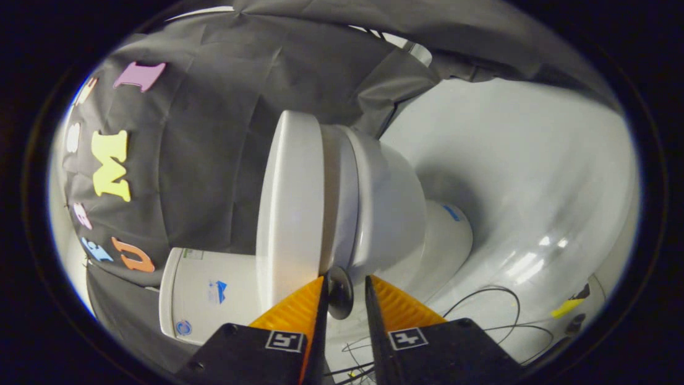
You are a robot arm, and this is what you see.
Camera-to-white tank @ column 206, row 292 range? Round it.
The white tank @ column 206, row 292 sits about 0.37 meters away.
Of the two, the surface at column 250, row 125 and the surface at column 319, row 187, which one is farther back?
The surface at column 250, row 125 is deeper.
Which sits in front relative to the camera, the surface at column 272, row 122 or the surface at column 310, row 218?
The surface at column 310, row 218 is closest.
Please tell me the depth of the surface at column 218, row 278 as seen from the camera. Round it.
Close to 0.43 meters.
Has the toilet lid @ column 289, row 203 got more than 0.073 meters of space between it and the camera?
yep
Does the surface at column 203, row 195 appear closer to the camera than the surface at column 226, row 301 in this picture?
nope
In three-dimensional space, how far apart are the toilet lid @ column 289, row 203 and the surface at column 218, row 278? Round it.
Looks like 0.52 meters.
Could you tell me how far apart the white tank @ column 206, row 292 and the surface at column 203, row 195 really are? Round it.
I'd say 0.61 meters.
